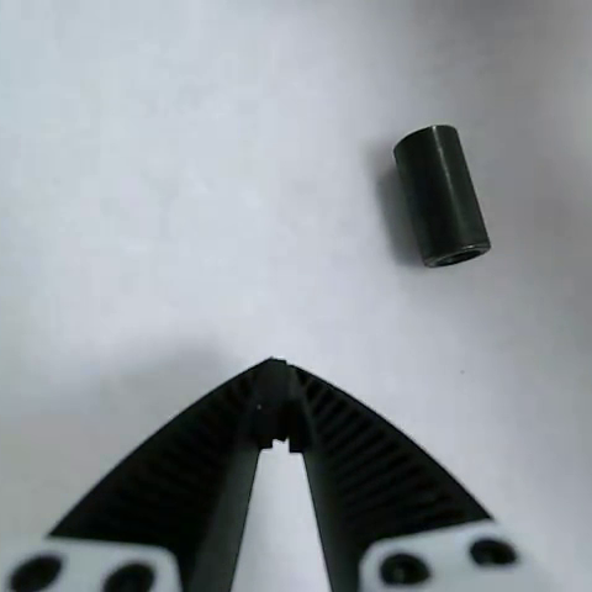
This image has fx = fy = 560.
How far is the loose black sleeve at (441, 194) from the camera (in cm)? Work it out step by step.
True size ≈ 1.8 cm
Edge pixels: (406, 205), (473, 186)
Apparent size = √((473 - 406)² + (205 - 186)²) = 70 px
Depth = focal length · true size / apparent size = 560 · 1.8 / 70 = 14.4 cm
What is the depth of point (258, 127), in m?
0.166
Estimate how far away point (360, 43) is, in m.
0.170
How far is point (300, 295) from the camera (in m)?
0.156
